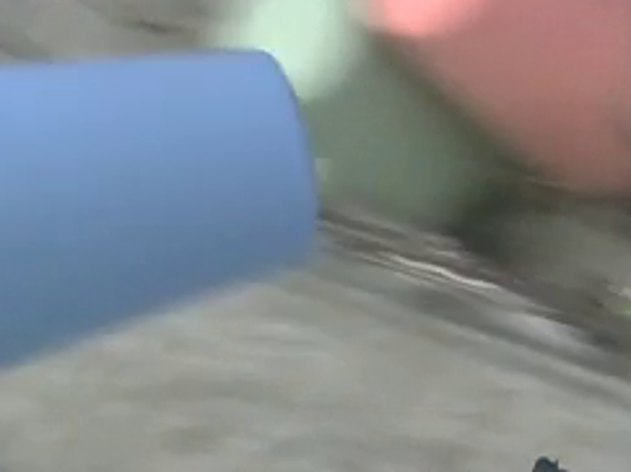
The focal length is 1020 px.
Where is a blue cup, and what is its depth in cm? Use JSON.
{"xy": [40, 221], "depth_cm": 23.9}
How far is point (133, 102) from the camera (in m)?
0.252
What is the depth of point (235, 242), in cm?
26.2
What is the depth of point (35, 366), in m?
0.729
